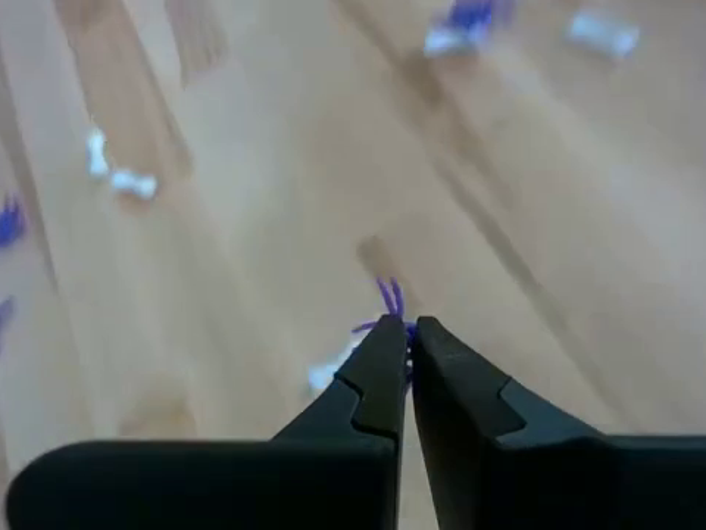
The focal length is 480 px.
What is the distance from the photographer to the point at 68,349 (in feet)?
0.710

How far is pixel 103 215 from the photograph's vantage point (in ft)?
0.770

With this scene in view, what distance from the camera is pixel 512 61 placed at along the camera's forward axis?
0.187 metres

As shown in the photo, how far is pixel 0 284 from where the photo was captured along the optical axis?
243 mm

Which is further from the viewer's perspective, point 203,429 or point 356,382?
point 203,429

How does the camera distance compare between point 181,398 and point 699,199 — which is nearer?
point 699,199

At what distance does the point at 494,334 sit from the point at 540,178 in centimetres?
5.9

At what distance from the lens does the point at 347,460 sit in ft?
0.114

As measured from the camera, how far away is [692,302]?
0.142 meters

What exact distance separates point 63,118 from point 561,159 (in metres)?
0.258

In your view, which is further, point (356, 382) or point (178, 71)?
point (178, 71)

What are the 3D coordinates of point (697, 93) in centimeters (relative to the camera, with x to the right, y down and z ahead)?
(11.9, -5.9, 15.9)

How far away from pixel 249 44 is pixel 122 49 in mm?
85

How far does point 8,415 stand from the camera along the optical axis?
216mm

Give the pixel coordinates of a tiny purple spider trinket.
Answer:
[391,306]

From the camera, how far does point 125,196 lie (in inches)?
9.20

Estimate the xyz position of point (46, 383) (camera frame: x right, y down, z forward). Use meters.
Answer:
(-0.135, 0.052, 0.215)

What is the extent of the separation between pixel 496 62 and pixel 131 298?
18.4 cm
